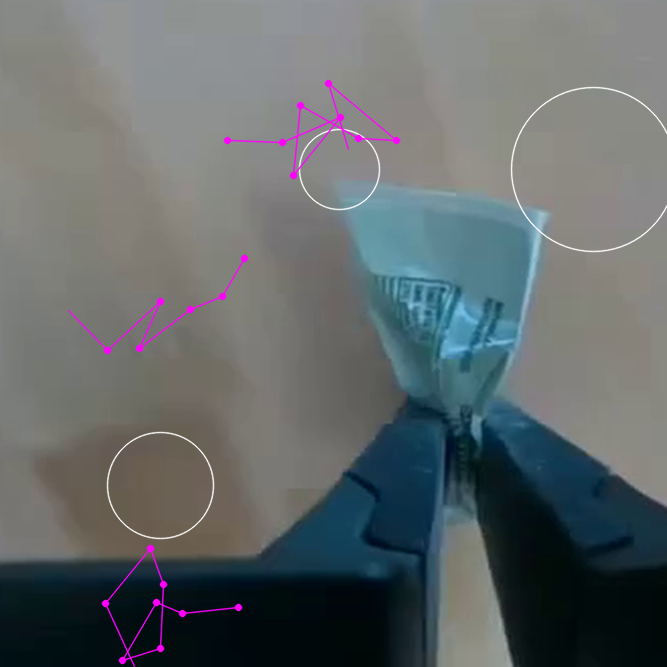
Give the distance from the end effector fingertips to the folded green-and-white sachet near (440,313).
About 2.1 centimeters straight-line.

